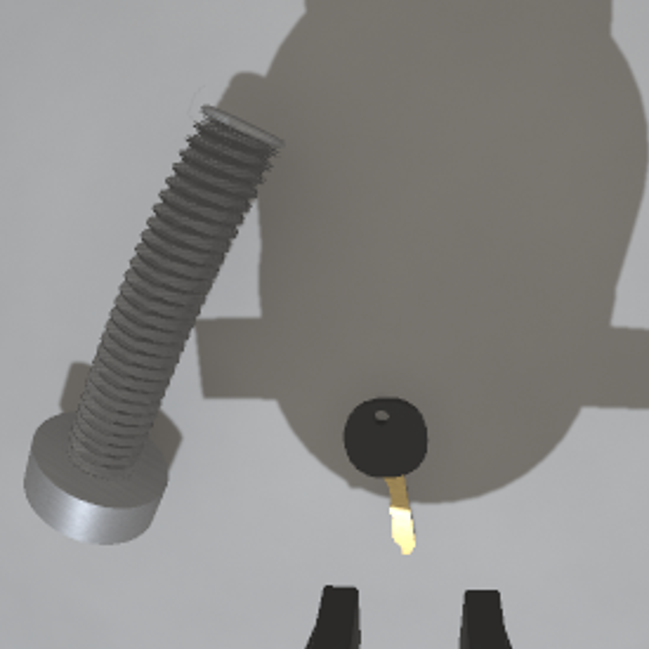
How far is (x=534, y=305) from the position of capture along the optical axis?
0.133m

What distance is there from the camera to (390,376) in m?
0.143

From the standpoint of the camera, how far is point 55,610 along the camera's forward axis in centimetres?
18.4

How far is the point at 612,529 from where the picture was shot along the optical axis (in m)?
0.142

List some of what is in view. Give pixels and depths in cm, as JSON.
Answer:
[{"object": "key", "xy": [388, 454], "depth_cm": 14.4}, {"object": "bolt", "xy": [147, 343], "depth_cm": 12.3}]

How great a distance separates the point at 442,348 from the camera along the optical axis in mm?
139

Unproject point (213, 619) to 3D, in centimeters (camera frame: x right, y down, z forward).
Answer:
(-3.9, 9.6, 17.2)

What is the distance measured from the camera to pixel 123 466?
13.3cm

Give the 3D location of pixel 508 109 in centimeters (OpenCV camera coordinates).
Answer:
(4.0, -5.1, 12.4)

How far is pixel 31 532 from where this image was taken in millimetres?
176

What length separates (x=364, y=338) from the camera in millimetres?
142
